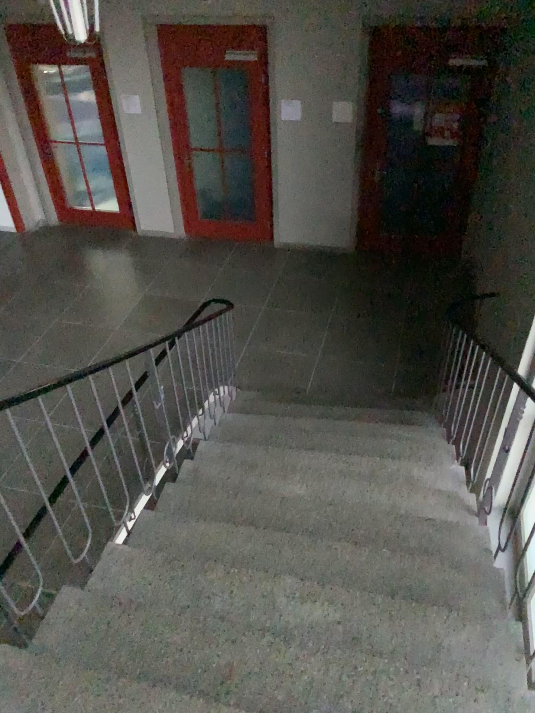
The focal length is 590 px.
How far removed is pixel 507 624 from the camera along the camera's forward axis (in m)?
2.19

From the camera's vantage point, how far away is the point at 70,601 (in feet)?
6.81

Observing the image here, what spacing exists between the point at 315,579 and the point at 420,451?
168cm

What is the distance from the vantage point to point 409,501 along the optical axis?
3076 millimetres

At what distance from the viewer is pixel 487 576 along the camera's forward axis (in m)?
2.44

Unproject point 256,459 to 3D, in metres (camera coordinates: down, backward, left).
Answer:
(0.66, -3.54, 0.06)

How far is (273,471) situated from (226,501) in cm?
49

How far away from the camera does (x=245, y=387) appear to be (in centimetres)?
488

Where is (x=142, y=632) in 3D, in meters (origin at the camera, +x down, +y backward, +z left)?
(0.95, -1.97, 0.42)

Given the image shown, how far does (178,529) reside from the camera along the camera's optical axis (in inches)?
105

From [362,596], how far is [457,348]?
2454mm

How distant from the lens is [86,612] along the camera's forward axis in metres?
2.02

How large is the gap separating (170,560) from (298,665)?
0.75m

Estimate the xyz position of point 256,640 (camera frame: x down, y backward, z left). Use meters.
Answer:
(0.98, -1.97, 0.03)

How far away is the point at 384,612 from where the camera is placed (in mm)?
2152

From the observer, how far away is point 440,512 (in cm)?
297

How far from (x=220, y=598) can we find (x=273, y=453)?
1.50 m
